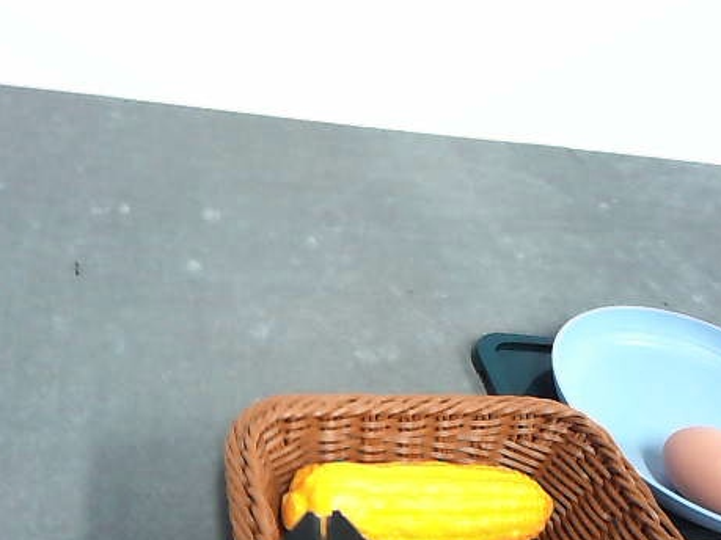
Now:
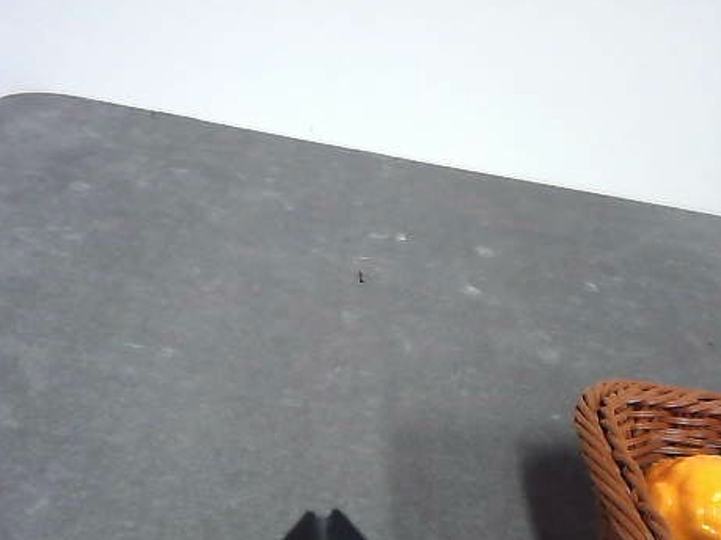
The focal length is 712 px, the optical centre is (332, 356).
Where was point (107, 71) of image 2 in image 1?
out of view
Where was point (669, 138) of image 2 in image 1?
[393, 65]
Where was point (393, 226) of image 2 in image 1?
[117, 195]
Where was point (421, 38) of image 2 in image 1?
out of view
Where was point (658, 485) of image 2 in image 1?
[294, 497]
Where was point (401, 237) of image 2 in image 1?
[125, 208]
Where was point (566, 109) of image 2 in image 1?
[291, 41]
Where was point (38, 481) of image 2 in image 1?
out of view
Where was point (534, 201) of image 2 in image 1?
[270, 141]
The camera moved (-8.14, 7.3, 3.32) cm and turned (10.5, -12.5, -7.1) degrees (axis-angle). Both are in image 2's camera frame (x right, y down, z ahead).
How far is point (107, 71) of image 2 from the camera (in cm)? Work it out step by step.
Match in image 1: out of view, so can't triangulate
Depth ≈ 69.9 cm
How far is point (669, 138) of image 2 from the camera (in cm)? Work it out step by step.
Match in image 1: (393, 65)
Lens distortion: small
Corrected for the turn = (393, 65) rotated by (-10.5, 12.5, 7.1) degrees = (575, 217)
Parallax in x = 575 − 669 = -94 px
Pixels from centre = 575 − 332 = 243 px
Depth = (focal length × move right − pixels from centre × move ahead) / parallax = (712 × (-8.14) − 243 × 3.32) / (-94) = (-5795.68 − 806.76) / (-94) = -6602.44 / (-94) = 70.2 cm
